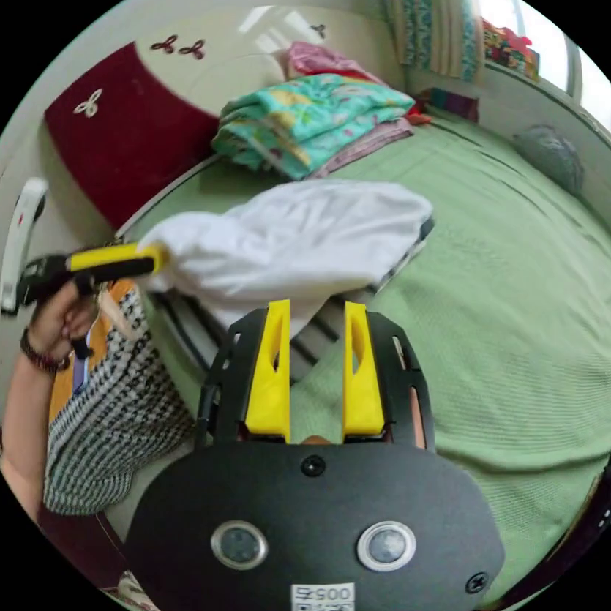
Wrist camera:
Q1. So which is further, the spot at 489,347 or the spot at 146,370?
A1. The spot at 146,370

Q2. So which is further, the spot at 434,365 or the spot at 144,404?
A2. The spot at 144,404

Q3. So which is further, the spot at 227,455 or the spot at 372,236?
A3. The spot at 372,236

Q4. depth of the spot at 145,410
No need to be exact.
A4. 43 cm

